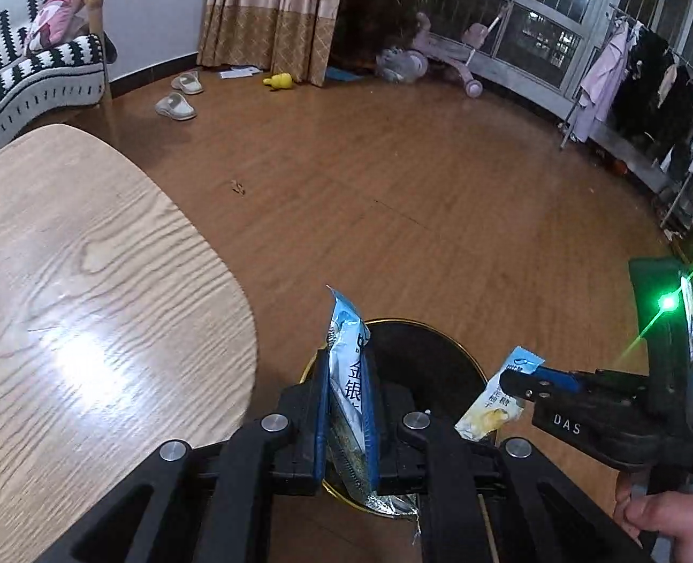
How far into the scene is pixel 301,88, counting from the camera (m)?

1.509 meters.

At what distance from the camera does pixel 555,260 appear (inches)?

39.2 inches.

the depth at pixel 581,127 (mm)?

1676 millimeters.

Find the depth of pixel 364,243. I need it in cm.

85.1 centimeters.

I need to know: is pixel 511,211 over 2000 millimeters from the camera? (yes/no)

No.

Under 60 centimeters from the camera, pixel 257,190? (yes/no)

No.

